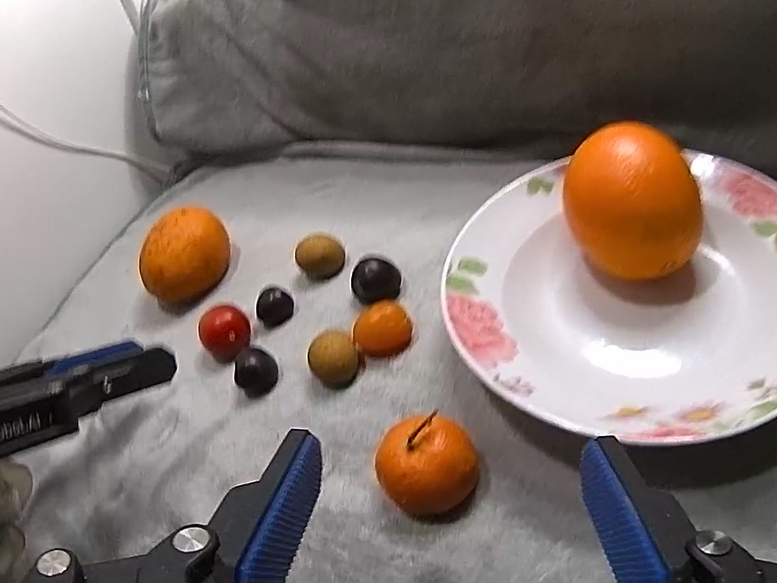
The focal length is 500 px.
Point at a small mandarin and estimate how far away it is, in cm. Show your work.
Location: (426, 464)
Edge pixels: (397, 422), (458, 507)
Apparent size = √((458 - 397)² + (507 - 422)²) = 105 px
Actual size ≈ 3.8 cm
Depth = focal length × actual size / apparent size = 500 × 3.8 / 105 = 18.1 cm
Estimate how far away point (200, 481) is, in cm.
21.2
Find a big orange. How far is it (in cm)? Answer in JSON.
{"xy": [633, 200], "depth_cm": 19.1}
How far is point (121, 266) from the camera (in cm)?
40.4
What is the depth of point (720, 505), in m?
0.148
